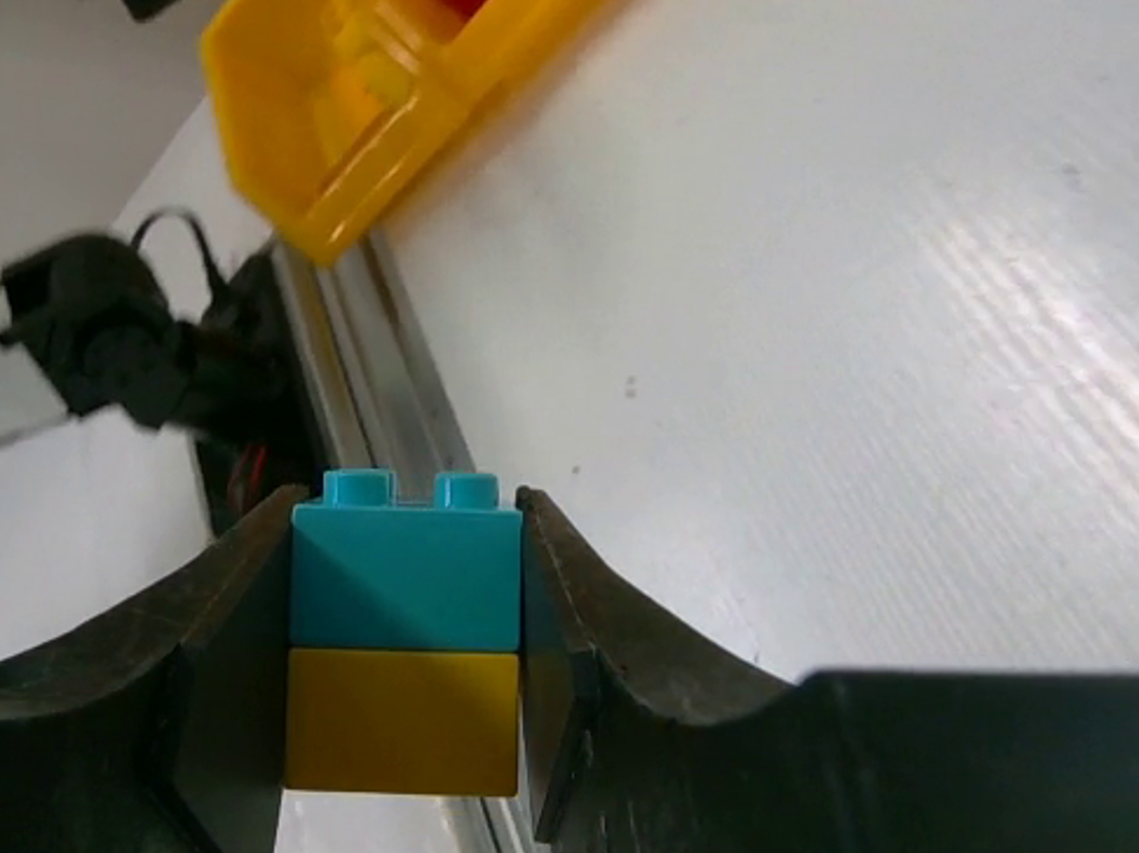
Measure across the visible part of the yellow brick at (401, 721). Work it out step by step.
Real size ~ 1.8 cm
Edges: (400, 792), (403, 652)
Size in the image = sqrt((403 - 400)**2 + (792 - 652)**2) = 140 px
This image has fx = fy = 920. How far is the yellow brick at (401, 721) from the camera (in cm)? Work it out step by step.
Distance = focal length * real size / size in the image = 920 * 1.8 / 140 = 11.8 cm
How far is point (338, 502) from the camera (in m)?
0.128
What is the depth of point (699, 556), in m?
0.326
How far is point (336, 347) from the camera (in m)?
0.523
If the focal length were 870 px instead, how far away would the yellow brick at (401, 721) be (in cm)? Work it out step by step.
Distance = focal length * real size / size in the image = 870 * 1.8 / 140 = 11.2 cm
